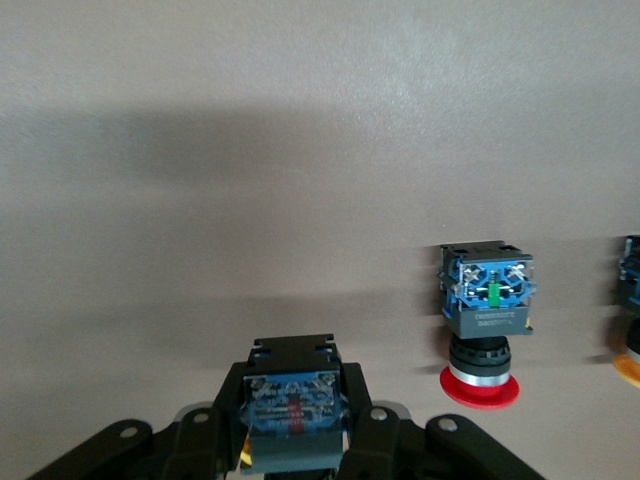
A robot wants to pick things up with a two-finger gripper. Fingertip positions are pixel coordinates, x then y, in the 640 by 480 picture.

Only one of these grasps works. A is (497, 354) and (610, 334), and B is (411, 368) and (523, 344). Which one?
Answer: B

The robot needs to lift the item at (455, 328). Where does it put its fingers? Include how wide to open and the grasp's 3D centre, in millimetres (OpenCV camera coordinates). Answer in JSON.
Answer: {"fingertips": [[415, 320], [532, 309]], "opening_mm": 61, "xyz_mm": [78, 38, 197]}

